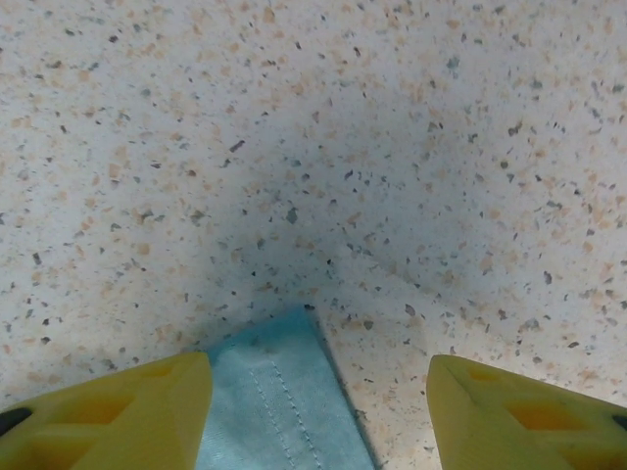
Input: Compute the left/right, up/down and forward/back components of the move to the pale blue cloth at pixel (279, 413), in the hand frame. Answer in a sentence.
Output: Along the gripper's own axes, the pale blue cloth is offset from the fingertips by 11 mm left, 22 mm down and 6 mm forward.
